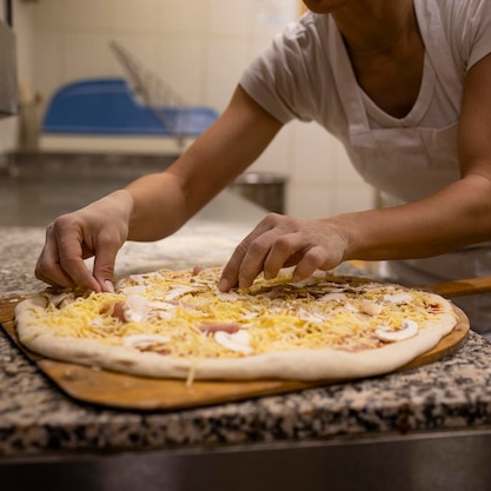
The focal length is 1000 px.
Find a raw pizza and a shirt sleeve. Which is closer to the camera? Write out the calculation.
Raw pizza: pixel (238, 325), depth ≈ 96.3 cm
Shirt sleeve: pixel (283, 75), depth ≈ 141.2 cm
Compare the depths: 96.3 < 141.2
Closer: raw pizza
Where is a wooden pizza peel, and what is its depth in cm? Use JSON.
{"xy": [174, 387], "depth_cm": 84.3}
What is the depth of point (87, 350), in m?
0.884
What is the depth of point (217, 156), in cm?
142.2
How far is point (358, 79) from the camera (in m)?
1.368
